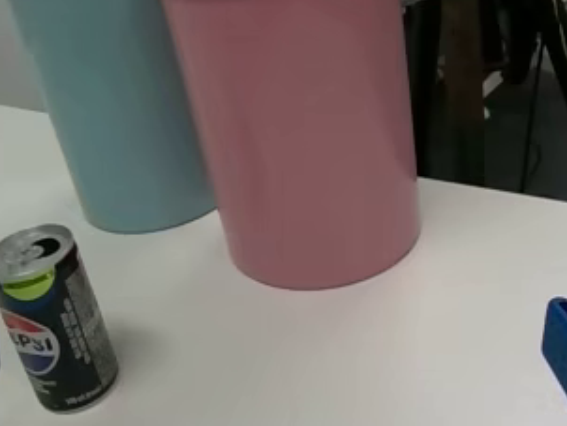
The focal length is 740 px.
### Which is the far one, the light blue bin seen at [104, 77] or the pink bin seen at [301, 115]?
It's the light blue bin.

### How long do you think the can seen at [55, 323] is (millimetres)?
113 mm end to end.

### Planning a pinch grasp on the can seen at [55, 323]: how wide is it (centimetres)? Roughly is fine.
Best guess: 5 cm.

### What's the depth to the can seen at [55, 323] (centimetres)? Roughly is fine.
Somewhere near 42 cm.

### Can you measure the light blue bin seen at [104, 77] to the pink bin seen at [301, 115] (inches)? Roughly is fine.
roughly 7 in

